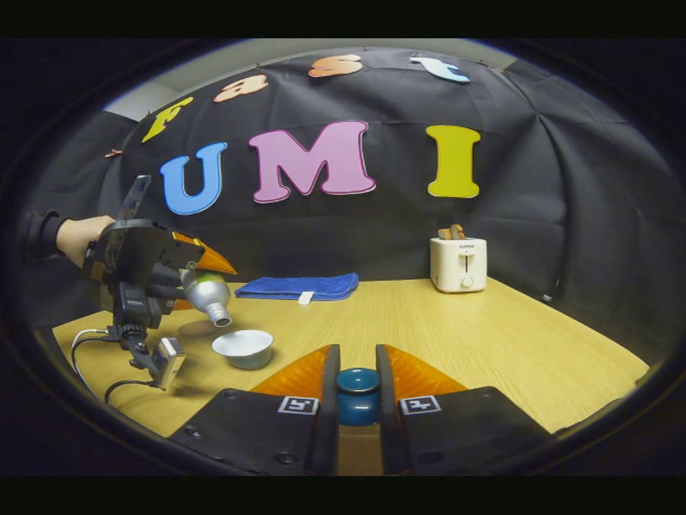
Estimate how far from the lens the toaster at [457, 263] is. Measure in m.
About 0.440 meters
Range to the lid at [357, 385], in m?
About 0.089 meters
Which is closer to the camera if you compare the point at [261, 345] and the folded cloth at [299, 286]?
The point at [261, 345]
